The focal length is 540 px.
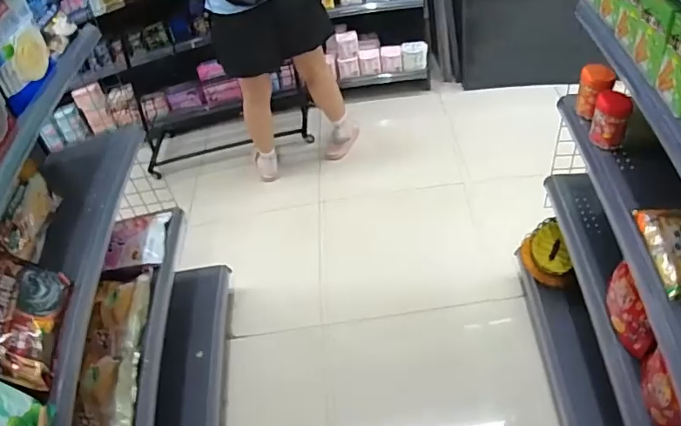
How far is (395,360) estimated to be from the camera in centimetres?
171.0

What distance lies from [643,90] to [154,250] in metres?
1.36

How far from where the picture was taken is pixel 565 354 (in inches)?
58.08

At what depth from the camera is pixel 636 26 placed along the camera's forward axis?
0.85 metres

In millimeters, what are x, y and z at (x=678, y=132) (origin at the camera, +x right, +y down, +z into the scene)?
(536, -158, 751)

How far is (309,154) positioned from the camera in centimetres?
255.4

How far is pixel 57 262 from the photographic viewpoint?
1.17m

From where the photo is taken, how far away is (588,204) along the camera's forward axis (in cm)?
142.6

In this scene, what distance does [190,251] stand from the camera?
2.27 meters

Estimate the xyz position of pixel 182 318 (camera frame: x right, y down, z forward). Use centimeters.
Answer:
(-55.7, 33.6, 178.4)

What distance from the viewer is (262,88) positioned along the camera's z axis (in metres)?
2.20

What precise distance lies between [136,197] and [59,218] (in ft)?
1.47

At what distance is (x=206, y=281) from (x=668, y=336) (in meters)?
1.51

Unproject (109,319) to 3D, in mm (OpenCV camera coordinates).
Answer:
(-653, 257, 1382)

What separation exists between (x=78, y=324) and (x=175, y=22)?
2.09 m

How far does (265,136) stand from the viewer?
238.2 cm
